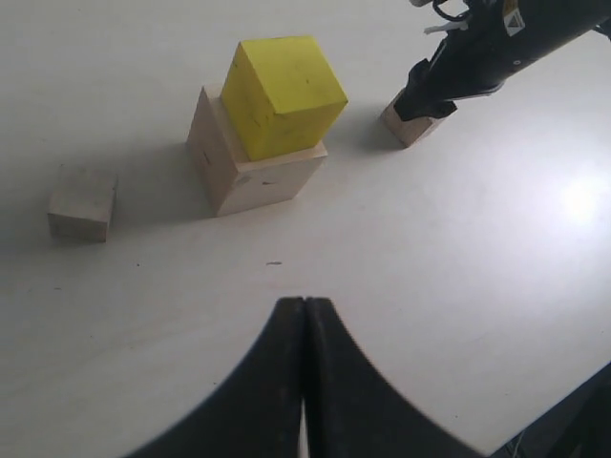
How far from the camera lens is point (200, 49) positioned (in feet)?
1.571

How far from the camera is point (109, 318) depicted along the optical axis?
33.8 centimetres

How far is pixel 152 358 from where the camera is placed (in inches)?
13.29

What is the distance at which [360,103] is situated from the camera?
1.742 feet

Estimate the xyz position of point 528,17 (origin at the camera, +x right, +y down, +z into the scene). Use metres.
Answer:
(0.165, -0.139, 0.348)

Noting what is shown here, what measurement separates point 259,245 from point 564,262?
1.183 feet

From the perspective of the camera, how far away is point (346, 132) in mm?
503

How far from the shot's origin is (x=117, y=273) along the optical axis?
354mm

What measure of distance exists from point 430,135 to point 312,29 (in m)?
0.186

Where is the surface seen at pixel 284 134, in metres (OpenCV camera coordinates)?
(-0.013, -0.051, 0.323)

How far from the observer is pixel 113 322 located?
33.8cm

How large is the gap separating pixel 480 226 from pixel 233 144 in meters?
0.305

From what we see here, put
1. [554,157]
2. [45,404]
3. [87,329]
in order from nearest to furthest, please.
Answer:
[45,404], [87,329], [554,157]

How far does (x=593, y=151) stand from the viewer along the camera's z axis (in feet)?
2.151

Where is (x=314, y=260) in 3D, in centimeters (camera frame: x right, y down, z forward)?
(1.0, 4.7, 42.1)

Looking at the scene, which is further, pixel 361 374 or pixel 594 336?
pixel 594 336

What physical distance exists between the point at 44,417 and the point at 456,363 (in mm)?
329

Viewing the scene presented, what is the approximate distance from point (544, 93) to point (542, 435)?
0.460 metres

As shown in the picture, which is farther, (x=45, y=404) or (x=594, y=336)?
(x=594, y=336)

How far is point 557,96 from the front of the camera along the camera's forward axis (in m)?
0.683

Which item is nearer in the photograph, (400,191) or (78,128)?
(78,128)

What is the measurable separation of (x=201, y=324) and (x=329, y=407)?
1.005 feet

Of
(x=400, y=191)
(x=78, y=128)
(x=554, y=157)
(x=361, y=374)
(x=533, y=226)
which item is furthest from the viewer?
(x=554, y=157)
